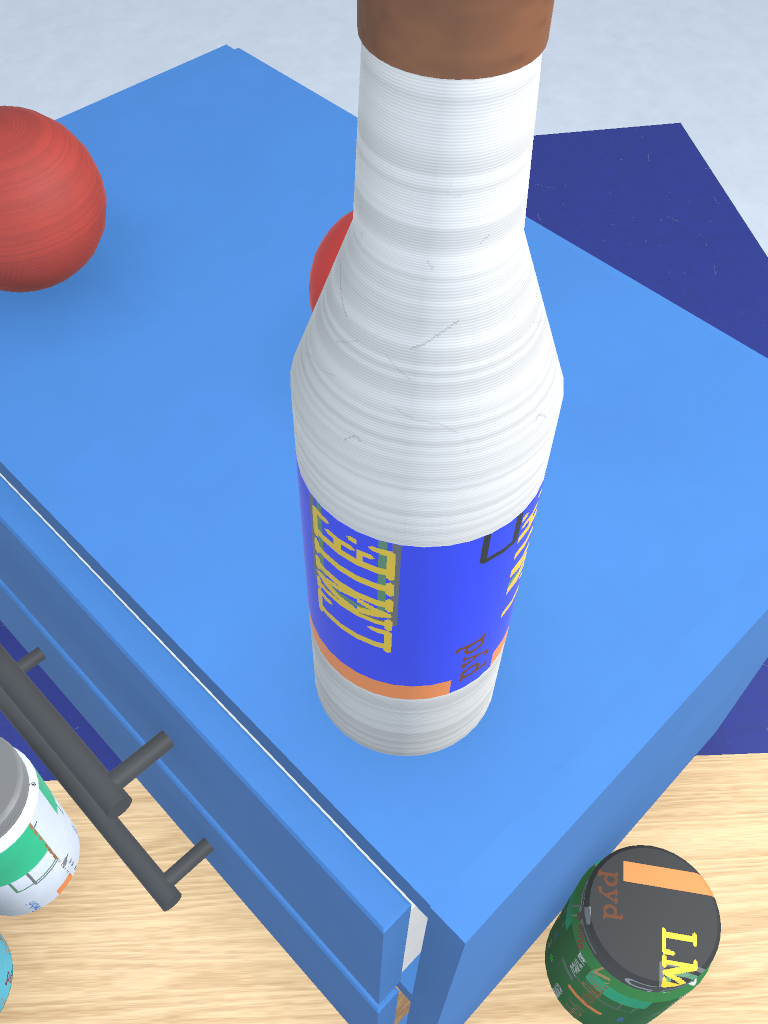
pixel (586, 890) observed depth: 43.9 cm.
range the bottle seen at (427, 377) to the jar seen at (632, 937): 33.8 cm.
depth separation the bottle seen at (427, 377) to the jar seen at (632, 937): 24.3 cm.
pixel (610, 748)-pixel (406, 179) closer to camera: Pixel (406, 179).
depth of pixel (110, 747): 56.8 cm.
